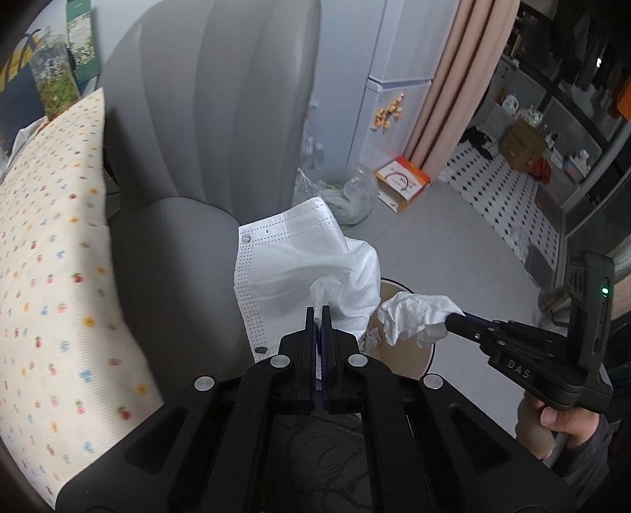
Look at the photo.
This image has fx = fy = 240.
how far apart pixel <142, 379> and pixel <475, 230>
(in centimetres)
144.8 centimeters
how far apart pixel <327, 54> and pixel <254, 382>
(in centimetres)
95.4 centimeters
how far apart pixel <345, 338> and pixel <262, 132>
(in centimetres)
26.3 centimeters
